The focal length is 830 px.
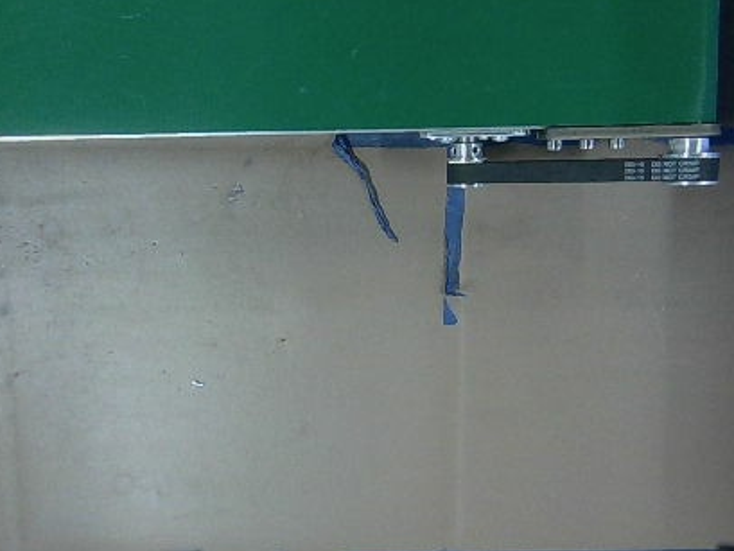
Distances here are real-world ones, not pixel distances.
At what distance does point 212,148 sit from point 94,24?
0.095 metres

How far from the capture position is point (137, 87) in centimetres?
37.3

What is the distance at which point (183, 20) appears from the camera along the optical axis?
1.212 feet

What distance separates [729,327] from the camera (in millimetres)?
455

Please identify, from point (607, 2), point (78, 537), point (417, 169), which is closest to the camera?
point (607, 2)

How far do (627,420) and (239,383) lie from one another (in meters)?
0.217

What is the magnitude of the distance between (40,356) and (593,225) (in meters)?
0.310

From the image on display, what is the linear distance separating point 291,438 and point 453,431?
0.090 meters

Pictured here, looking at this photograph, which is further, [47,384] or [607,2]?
[47,384]

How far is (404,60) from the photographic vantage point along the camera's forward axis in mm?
369

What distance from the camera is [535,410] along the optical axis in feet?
1.523

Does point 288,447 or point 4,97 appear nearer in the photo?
point 4,97

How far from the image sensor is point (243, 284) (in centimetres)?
45.7

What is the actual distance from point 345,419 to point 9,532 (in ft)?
0.661

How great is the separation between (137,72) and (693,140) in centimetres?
25.0

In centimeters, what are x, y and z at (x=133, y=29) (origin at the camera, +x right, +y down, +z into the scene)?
(-10.3, -10.8, 37.0)

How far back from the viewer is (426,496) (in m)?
0.473

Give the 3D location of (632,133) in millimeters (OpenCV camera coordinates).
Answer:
(118, -63, 368)

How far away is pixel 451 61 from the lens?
369 millimetres

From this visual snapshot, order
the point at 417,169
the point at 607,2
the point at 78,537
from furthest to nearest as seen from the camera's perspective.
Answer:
the point at 78,537
the point at 417,169
the point at 607,2

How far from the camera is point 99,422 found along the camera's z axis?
470mm

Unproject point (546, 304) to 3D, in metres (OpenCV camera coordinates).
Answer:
(0.098, 0.016, 0.455)

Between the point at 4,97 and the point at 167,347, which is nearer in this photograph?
the point at 4,97
